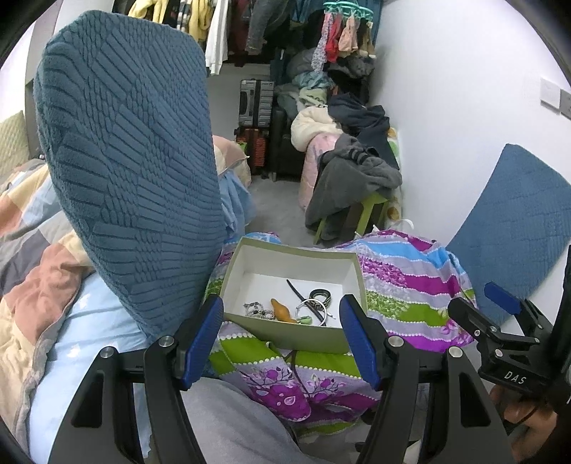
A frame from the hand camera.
How far is the thin black stick at (296, 292) located from the blue quilted cushion at (132, 186) (inches)? Digits only. -> 15.3
Which is closer: the striped colourful cloth at (410, 282), the blue quilted cushion at (132, 186)? -> blue quilted cushion
the camera and the orange pendant at (281, 311) less than 10 in apart? -> Nope
Is the open green box at (298, 337) out past 20 in from the camera? -> Nope
